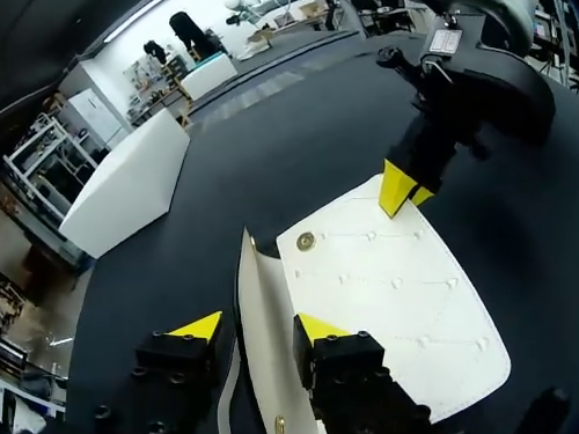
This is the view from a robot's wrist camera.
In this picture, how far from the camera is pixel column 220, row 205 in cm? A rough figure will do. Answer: 40 cm
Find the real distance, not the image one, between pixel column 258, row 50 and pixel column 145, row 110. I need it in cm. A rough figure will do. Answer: 401 cm
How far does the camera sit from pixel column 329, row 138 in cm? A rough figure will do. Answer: 40 cm
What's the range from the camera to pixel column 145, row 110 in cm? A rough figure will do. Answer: 435 cm
